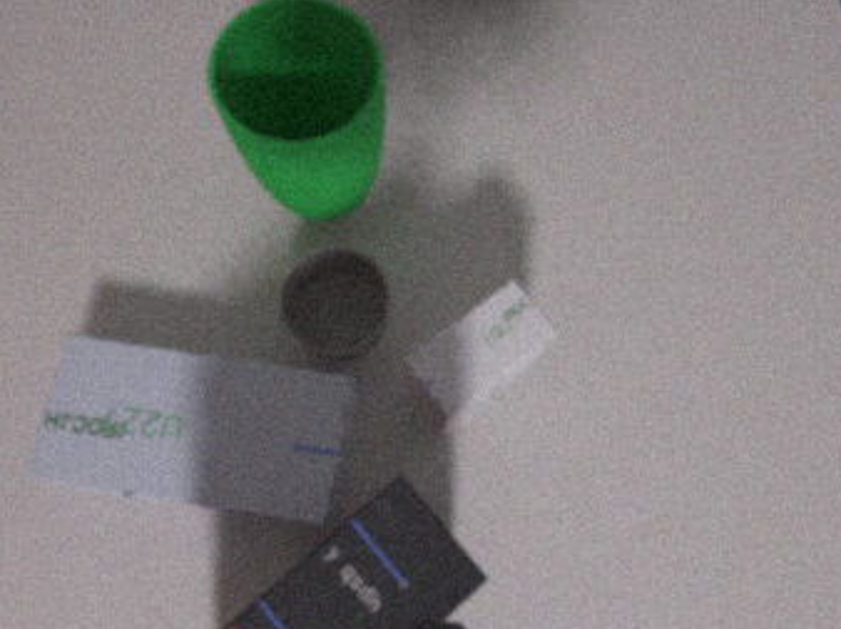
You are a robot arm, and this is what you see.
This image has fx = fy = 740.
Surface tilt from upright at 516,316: 90 deg
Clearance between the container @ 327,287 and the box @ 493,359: 20 mm
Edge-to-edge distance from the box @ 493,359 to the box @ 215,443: 19 mm
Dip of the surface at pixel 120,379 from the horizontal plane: 0 deg
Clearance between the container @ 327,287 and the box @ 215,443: 7 mm
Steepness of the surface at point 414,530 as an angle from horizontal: 0 deg
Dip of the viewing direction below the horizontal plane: 75 deg
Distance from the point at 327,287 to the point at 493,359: 98 mm
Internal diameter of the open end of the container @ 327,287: 41 mm
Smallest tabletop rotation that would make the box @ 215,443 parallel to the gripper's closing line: 8 deg
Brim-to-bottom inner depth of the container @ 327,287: 24 mm
